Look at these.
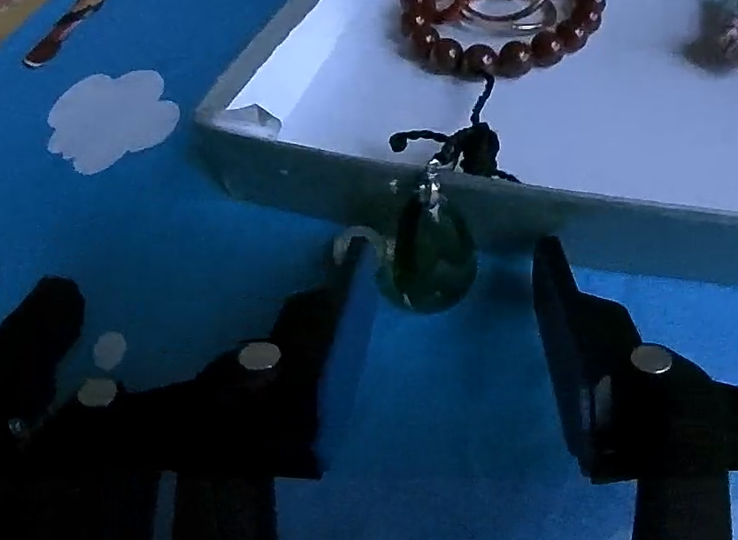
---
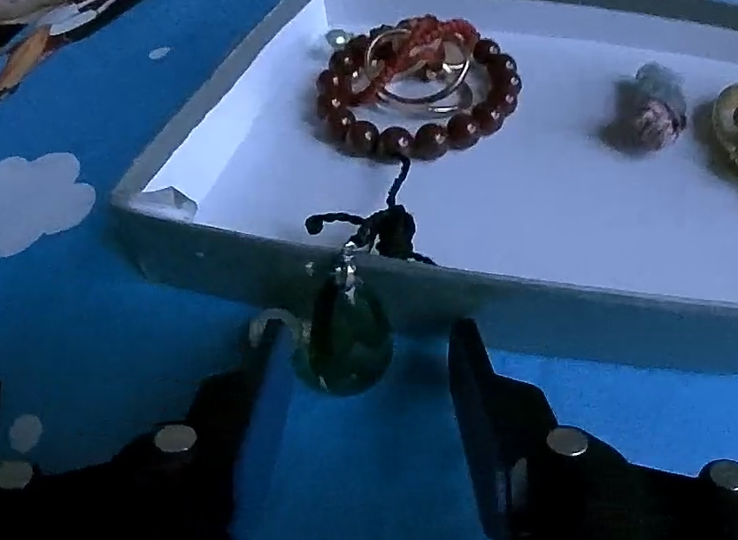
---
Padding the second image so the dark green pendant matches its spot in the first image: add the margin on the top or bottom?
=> Bottom
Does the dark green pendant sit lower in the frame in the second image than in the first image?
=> Yes
